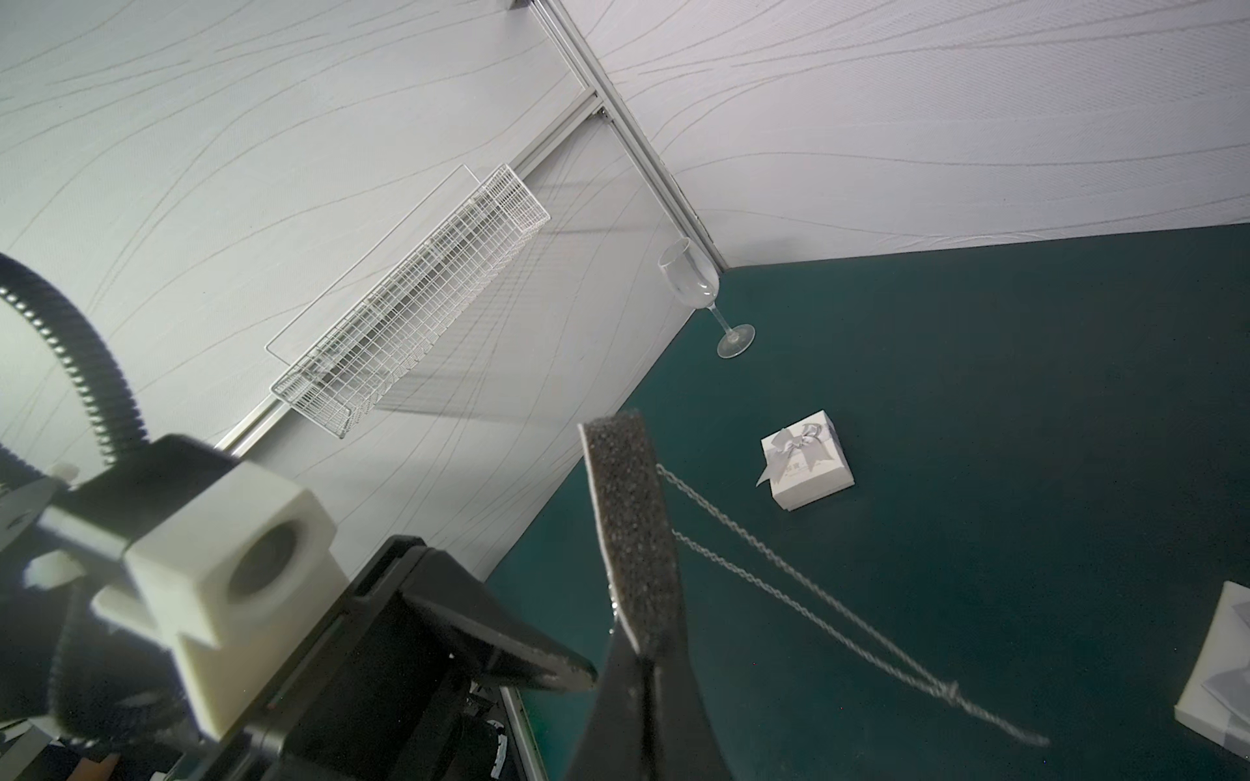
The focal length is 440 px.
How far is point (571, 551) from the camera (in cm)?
63.0
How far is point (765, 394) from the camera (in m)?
0.594
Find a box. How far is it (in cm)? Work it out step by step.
Position in the image: (809, 470)
Opposite edges: (760, 479), (839, 446)
Size in the image = √((839 - 760)² + (479 - 446)²) = 86 px
Real size ≈ 8.4 cm
Distance from the camera = focal length · real size / size in the image = 440 · 8.4 / 86 = 43.0 cm
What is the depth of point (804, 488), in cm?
43.8
